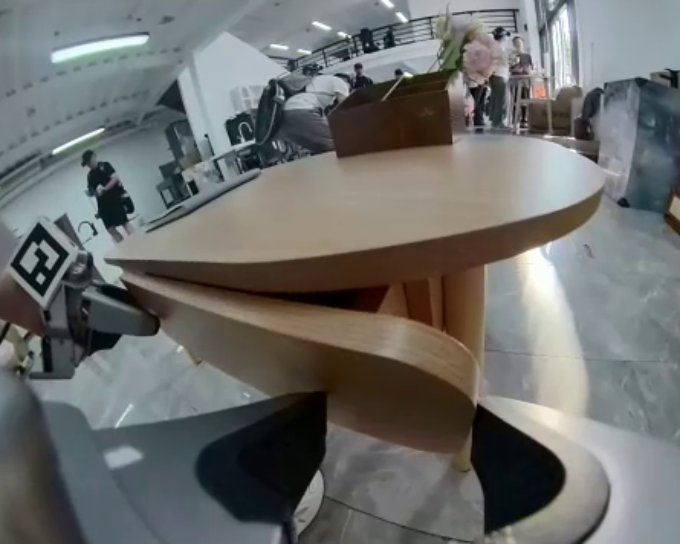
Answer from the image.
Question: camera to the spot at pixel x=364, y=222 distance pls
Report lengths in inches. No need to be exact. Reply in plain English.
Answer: The spot at pixel x=364, y=222 has a depth from the camera of 4 inches.

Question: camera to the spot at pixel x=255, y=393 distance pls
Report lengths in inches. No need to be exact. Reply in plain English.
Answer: The spot at pixel x=255, y=393 has a depth from the camera of 22 inches.

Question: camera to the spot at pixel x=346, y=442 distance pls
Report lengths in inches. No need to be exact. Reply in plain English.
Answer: The spot at pixel x=346, y=442 has a depth from the camera of 16 inches.

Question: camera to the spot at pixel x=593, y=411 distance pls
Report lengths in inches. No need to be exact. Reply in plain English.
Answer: The spot at pixel x=593, y=411 has a depth from the camera of 9 inches.

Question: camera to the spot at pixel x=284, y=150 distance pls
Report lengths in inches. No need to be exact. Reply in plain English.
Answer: The spot at pixel x=284, y=150 has a depth from the camera of 124 inches.

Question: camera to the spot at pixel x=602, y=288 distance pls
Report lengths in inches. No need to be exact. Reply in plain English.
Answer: The spot at pixel x=602, y=288 has a depth from the camera of 16 inches.

